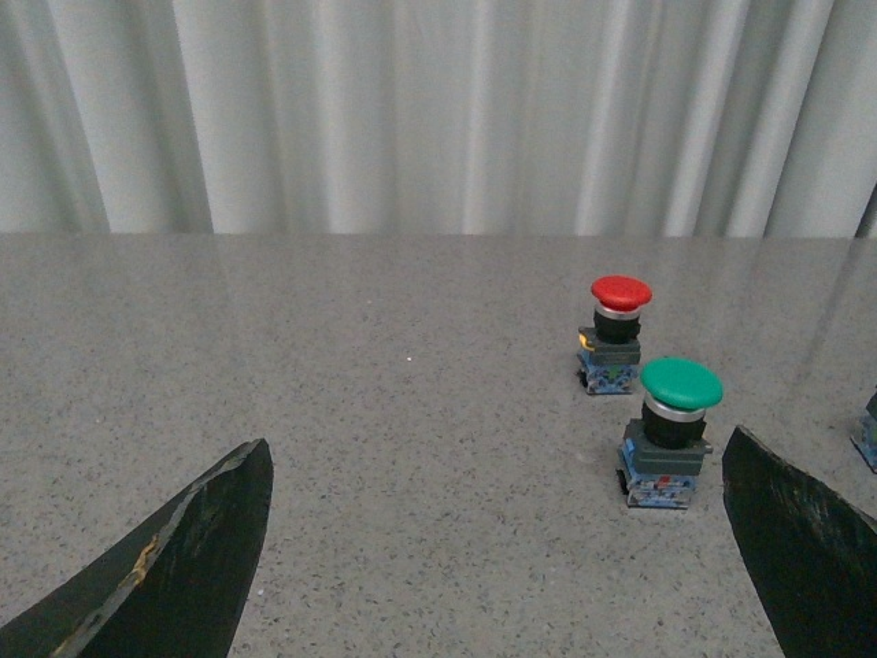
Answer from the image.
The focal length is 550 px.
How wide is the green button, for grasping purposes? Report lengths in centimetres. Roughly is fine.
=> 4
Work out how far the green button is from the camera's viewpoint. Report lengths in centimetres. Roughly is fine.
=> 25
